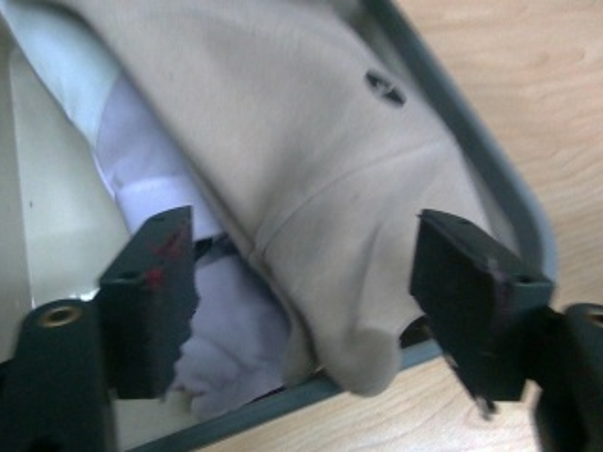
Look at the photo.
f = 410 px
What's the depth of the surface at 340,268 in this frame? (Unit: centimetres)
It's about 10.4 centimetres away.
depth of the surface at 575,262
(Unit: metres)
0.259 metres from the camera.
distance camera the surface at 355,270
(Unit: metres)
Its depth is about 0.103 metres.
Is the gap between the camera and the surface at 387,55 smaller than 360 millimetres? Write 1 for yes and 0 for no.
1
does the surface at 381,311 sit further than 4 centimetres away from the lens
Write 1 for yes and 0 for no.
1
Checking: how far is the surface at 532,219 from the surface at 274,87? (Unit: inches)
Just about 3.9 inches.
